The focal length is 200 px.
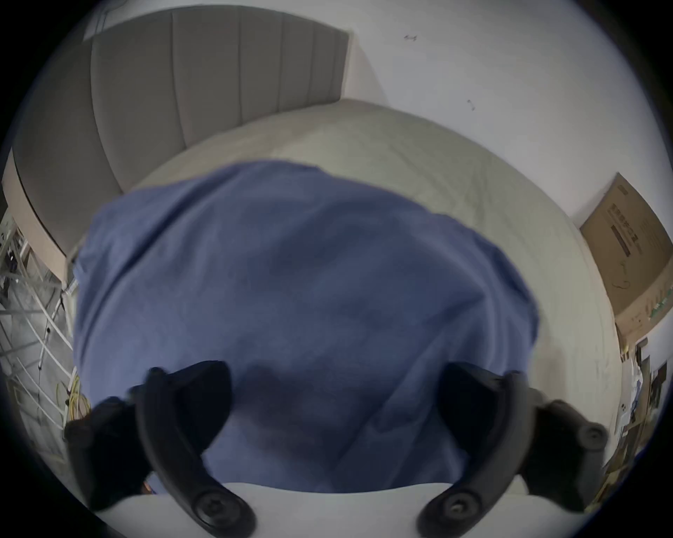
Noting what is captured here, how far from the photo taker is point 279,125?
0.299 meters

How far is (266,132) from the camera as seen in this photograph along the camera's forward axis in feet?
0.890

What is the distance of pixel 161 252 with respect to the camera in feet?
0.385

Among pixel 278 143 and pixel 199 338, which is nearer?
pixel 199 338

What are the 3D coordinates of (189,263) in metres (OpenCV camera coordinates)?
(-0.104, -0.005, 0.117)

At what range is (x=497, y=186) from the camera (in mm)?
316

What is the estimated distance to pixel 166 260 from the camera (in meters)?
0.114

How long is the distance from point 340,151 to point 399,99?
78.3 cm

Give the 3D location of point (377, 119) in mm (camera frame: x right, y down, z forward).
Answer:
(106, -388, 414)

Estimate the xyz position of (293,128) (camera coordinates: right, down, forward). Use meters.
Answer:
(-0.076, -0.251, 0.291)

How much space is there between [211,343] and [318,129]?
1.176 feet

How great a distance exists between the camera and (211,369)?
0.077 m

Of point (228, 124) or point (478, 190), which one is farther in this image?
point (228, 124)

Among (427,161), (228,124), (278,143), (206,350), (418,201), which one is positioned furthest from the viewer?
(228,124)

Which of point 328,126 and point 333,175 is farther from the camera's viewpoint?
point 328,126

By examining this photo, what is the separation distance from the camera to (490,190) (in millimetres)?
286

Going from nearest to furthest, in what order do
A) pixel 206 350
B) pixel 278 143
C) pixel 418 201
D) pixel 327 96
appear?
1. pixel 206 350
2. pixel 418 201
3. pixel 278 143
4. pixel 327 96

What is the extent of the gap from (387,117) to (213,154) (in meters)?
0.502

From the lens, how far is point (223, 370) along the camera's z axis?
0.086 m

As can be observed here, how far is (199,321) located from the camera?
97mm

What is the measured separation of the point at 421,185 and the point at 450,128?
2.558ft

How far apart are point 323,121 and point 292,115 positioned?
0.082 meters

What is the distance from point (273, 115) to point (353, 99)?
20.06 inches
